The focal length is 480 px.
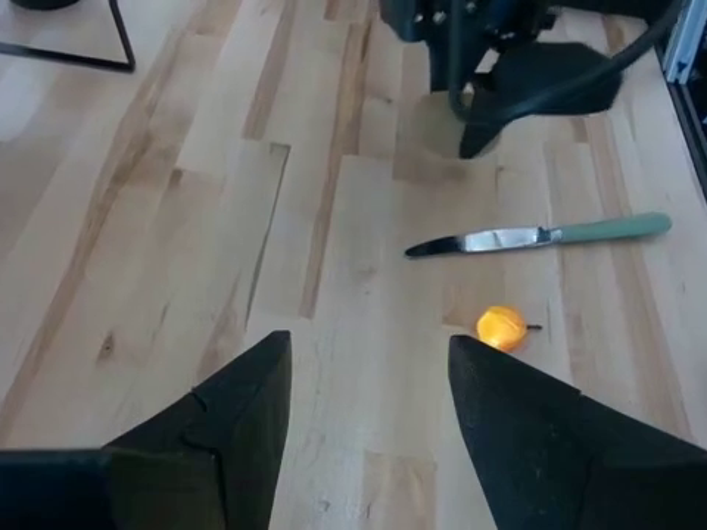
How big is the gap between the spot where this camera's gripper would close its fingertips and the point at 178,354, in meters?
0.23

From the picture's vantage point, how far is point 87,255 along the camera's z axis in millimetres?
327

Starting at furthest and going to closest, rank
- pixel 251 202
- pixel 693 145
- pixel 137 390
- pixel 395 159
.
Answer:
pixel 693 145, pixel 395 159, pixel 251 202, pixel 137 390

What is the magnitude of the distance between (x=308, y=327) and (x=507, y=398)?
0.25 metres

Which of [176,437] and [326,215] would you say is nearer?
[176,437]

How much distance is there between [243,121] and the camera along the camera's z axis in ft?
1.35

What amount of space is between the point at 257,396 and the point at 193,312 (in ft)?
0.85

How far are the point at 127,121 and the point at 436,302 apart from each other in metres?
0.30

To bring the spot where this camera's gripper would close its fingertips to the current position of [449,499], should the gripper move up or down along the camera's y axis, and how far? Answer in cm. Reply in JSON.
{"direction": "down", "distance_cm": 11.6}

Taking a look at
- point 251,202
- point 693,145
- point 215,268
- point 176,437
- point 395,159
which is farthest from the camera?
point 693,145

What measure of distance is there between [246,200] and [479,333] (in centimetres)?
19.8

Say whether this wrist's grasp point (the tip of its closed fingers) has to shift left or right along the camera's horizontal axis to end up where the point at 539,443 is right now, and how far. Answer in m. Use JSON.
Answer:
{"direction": "right", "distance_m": 0.023}

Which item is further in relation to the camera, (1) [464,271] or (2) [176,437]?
(1) [464,271]

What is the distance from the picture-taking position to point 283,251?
34.9 cm

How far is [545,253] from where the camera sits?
1.238 feet

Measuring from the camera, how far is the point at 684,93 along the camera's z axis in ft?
1.65

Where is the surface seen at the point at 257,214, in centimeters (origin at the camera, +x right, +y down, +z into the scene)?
(-7.4, -3.9, 36.3)

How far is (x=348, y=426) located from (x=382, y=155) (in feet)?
0.74

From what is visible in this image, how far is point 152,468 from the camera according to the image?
1.58 inches

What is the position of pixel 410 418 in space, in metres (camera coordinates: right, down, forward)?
(0.035, 0.096, 0.299)

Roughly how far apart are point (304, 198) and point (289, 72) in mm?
150

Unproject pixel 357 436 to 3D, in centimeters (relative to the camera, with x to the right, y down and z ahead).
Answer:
(0.2, 10.4, 28.9)

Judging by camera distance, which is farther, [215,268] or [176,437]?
[215,268]

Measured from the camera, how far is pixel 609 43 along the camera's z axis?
53.3 cm

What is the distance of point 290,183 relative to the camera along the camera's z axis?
38.2 centimetres

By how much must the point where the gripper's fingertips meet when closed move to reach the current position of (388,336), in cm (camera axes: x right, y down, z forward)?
(1.9, 2.8, 21.6)

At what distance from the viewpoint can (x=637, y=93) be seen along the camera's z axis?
0.49m
